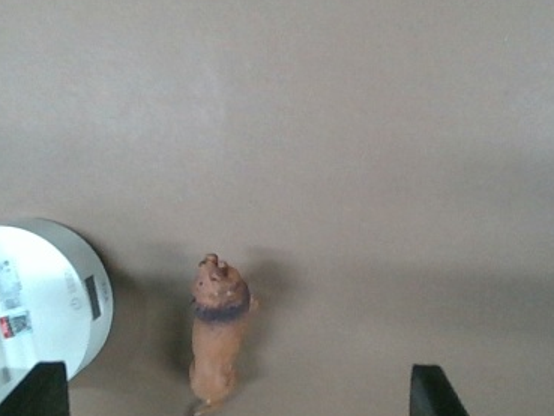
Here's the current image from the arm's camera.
Looking at the tiny reddish-brown lion statue at (218, 331), how wide is it?
(1) 1.8 centimeters (2) 3.2 centimeters (3) 5.5 centimeters (4) 9.5 centimeters
(2) 3.2 centimeters
So how far away from us is the white round container at (17, 307) in this picture?
(1) 63.7 centimeters (2) 21.6 centimeters (3) 37.1 centimeters
(3) 37.1 centimeters
